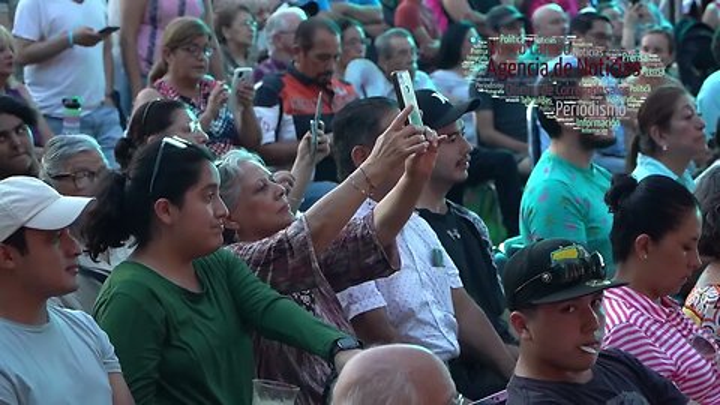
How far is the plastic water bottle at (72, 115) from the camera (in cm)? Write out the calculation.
Opposite edges: (72, 97), (72, 134)
Actual span ≈ 20.4 cm
Span in the image = 134 − 97 = 37 px
Focal length ≈ 3090 px
Depth = focal length × actual span / span in the image = 3090 × 20.4 / 37 = 1703.7 cm
